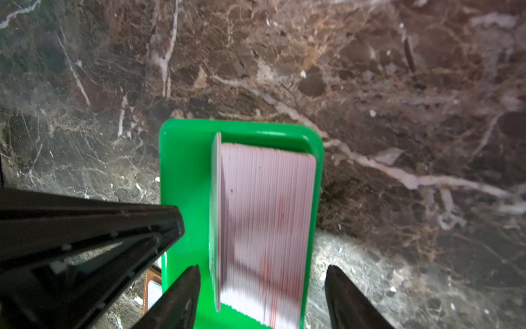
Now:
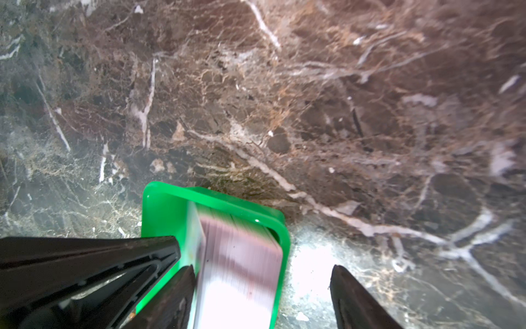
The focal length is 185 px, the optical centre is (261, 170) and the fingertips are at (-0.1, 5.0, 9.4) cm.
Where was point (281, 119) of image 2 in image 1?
[316, 56]
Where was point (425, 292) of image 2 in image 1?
[476, 253]
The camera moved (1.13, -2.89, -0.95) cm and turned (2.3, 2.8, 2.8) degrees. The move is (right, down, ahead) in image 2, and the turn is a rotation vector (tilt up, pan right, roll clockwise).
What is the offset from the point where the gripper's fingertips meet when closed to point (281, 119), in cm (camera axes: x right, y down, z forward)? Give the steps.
Match in image 1: (316, 56)
Lens distortion: small
Corrected for the turn = (316, 56) rotated by (-2.3, -2.8, -2.8) degrees = (300, 65)
Parallax in y = 65 − 119 = -54 px
Pixels from centre = 65 − 170 = -105 px
Depth = (focal length × move down − pixels from centre × move ahead) / parallax = (185 × (-2.89) − (-105) × (-0.95)) / (-54) = (-534.65 − 99.75) / (-54) = -634.4 / (-54) = 11.7 cm
Right of the camera ≈ 1.3 cm
Down from the camera ≈ -3.1 cm
Offset = (right, down, depth) − fingertips = (1.3, -3.1, 11.7) − (-0.1, 5.0, 9.4) = (1.4, -8.1, 2.3) cm
Between the fingers? no
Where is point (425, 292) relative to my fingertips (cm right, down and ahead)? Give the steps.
Match in image 1: (476, 253)
Lens distortion: small
Corrected for the turn = (476, 253) rotated by (-2.3, -2.8, -2.8) degrees = (463, 247)
Parallax in y = 247 − 292 = -45 px
Pixels from centre = 247 − 170 = 77 px
Depth = (focal length × move down − pixels from centre × move ahead) / parallax = (185 × (-2.89) − 77 × (-0.95)) / (-45) = (-534.65 − (-73.15)) / (-45) = -461.5 / (-45) = 10.3 cm
Right of the camera ≈ 9.3 cm
Down from the camera ≈ 6.4 cm
Offset = (right, down, depth) − fingertips = (9.3, 6.4, 10.3) − (-0.1, 5.0, 9.4) = (9.4, 1.4, 0.9) cm
Between the fingers? no
